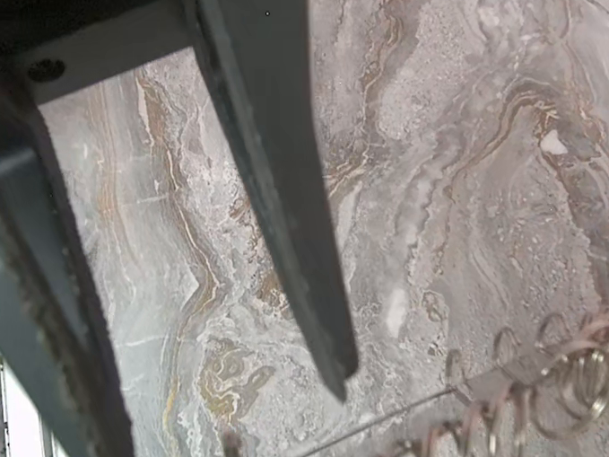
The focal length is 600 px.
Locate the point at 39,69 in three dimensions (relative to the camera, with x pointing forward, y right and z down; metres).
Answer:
(0.120, -0.054, -0.030)

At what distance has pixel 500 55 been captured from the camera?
511mm

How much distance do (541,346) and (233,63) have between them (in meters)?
0.374

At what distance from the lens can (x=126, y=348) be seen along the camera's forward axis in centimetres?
41.1

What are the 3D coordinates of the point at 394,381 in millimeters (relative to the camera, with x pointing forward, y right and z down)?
(397, 57, 92)

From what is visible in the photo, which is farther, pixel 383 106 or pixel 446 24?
pixel 446 24

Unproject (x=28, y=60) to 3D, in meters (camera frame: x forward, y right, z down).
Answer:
(0.115, -0.054, -0.031)

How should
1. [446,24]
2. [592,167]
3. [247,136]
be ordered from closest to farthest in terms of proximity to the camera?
[247,136] → [592,167] → [446,24]

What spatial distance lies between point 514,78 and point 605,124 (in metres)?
0.076

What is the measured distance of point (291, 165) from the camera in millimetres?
81

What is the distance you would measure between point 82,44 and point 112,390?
2.52 inches

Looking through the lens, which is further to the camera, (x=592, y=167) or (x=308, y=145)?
(x=592, y=167)

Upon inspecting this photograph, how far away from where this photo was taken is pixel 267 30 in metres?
0.079

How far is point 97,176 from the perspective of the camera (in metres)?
0.472

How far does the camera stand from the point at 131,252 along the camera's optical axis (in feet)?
1.451

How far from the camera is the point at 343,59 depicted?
20.26 inches

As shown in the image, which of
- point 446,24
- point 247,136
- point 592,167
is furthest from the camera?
point 446,24

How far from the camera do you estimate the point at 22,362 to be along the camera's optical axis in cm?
7.6

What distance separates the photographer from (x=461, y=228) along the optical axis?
443 millimetres

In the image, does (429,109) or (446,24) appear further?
(446,24)

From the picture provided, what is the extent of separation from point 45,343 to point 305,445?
1.070ft

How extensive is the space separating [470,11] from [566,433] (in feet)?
1.094

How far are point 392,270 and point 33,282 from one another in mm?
367
